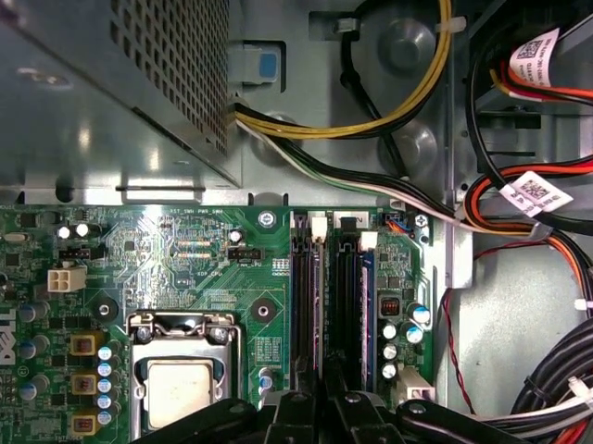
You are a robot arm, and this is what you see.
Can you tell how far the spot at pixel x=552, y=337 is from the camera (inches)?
~7.6 inches

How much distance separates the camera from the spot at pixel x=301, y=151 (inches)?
~6.5 inches

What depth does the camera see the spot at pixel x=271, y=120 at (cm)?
~15.7 centimeters

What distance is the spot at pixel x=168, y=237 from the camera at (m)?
~0.173 meters

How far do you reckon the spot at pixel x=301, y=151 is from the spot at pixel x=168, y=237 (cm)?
~7.4 centimeters

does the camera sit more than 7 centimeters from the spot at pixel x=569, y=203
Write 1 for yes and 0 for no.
1

